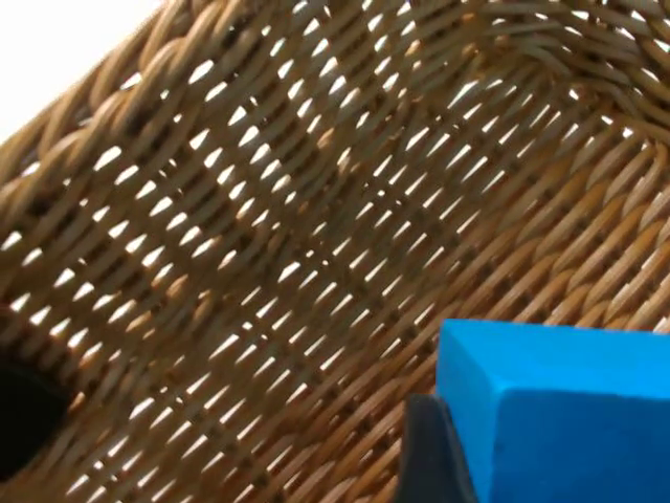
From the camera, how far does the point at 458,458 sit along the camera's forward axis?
0.092 meters

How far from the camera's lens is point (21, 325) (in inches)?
6.17

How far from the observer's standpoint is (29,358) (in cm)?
16.0

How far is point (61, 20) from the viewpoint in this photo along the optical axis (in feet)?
1.254

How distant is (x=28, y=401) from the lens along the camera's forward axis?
0.147 m

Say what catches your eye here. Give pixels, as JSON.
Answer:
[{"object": "basket floor", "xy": [263, 263]}, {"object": "blue cube", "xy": [565, 410]}]

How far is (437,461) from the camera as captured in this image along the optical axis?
0.091 meters

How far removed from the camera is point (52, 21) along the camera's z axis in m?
0.383

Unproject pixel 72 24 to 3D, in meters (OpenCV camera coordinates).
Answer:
(-0.154, -0.145, 0.380)

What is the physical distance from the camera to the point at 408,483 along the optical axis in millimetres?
85
